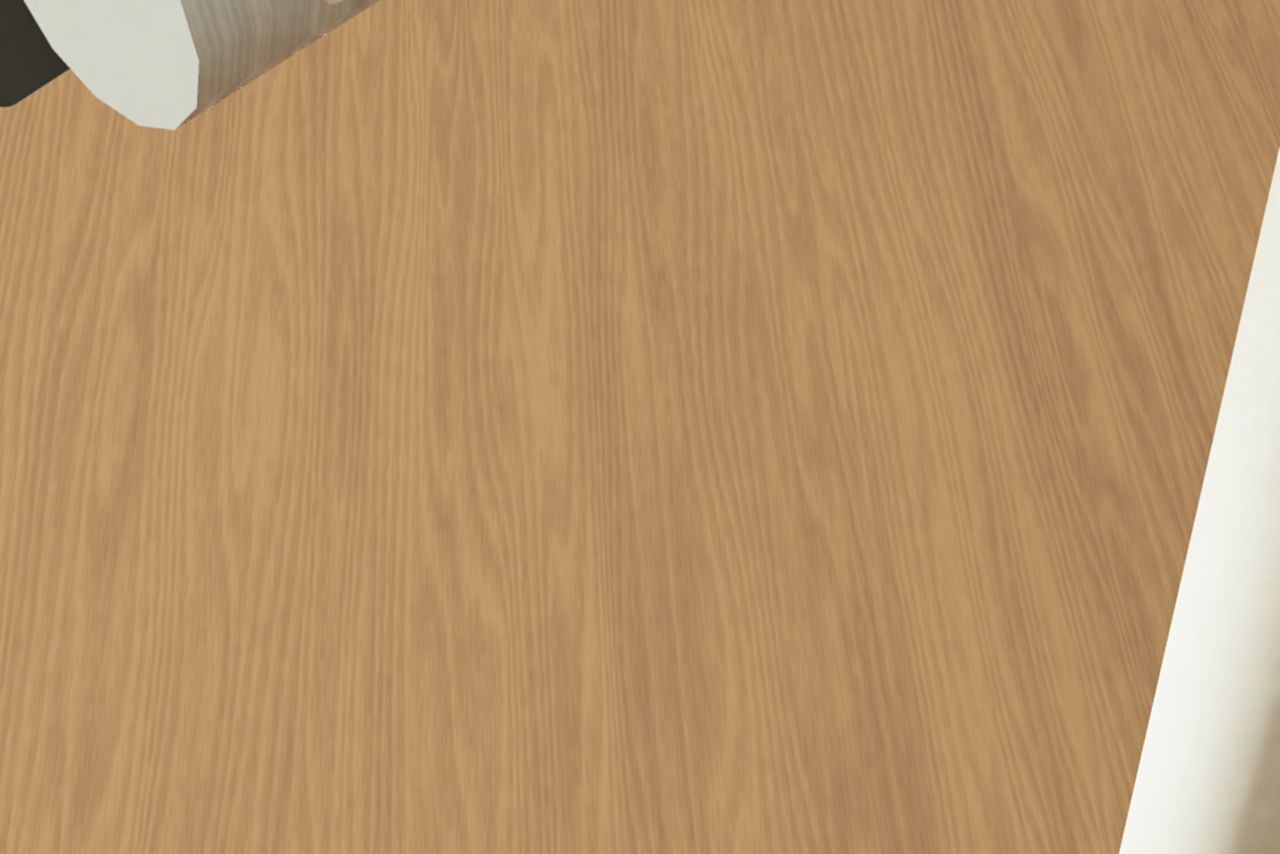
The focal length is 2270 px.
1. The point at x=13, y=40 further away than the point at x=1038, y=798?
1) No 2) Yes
1)
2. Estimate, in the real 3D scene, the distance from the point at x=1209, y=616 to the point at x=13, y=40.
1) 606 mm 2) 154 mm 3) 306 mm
3)
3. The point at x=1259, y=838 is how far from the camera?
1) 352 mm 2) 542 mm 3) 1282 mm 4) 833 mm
2)
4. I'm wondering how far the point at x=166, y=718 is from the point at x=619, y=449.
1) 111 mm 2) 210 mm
2)
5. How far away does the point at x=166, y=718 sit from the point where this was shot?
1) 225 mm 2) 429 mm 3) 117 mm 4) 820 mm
4)
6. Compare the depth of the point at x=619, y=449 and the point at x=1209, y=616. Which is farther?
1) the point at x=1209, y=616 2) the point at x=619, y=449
2)
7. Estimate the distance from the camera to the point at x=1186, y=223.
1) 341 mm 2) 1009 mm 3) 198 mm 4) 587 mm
2)
